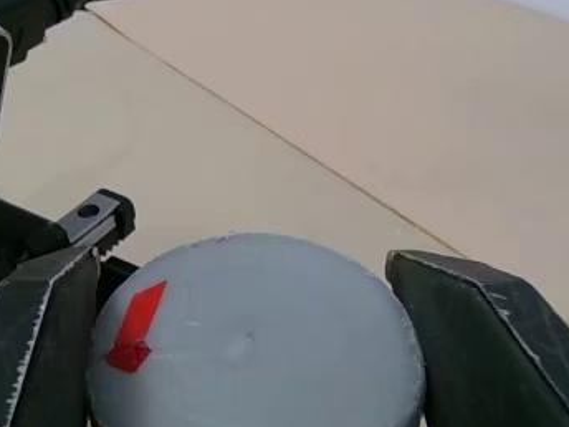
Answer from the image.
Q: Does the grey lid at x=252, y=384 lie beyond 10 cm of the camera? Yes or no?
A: No
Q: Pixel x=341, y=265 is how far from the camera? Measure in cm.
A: About 10.4 cm
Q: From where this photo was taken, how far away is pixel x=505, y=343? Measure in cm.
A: About 7.4 cm
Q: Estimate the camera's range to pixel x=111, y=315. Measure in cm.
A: About 9.5 cm
